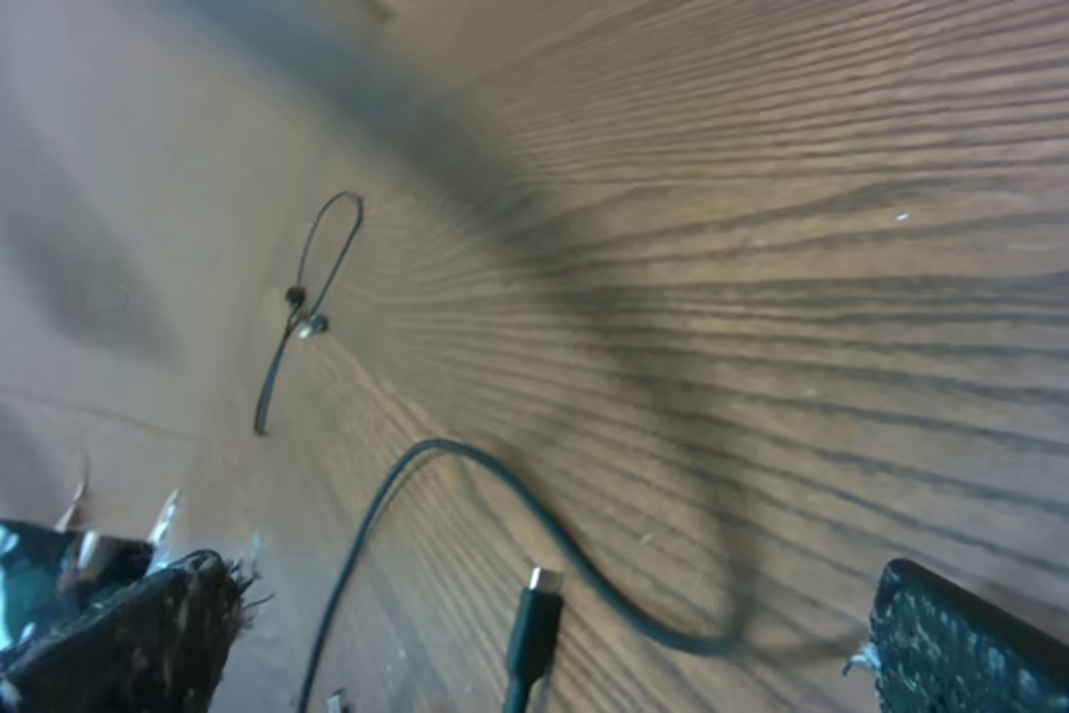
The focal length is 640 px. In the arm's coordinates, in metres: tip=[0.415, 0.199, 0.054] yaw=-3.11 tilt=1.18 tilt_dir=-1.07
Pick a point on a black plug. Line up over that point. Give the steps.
Black plug: pixel (537, 624)
Where the gripper would land: (802, 634)
Offset right in the picture: about -0.082 m
Offset up in the picture: about 0.011 m
Picture right, in the arm's axes = (cos(yaw), sin(yaw)) = (cos(-3.11), sin(-3.11)) = (-1.000, -0.032)
Picture up, in the arm's axes = (-sin(yaw), cos(yaw)) = (0.032, -1.000)
Move = offset right * picture right + offset up * picture up = -0.082 * (-1.000, -0.032) + 0.011 * (0.032, -1.000) = (0.082, -0.008) m
Goal = tip + move = (0.415, 0.199) + (0.082, -0.008) = (0.497, 0.191) m
Length of the move = sqrt(0.082^2 + (-0.008)^2) = 0.082 m
Lined up before the move (within 0.02 m)? 0.082 >= 0.02, so no
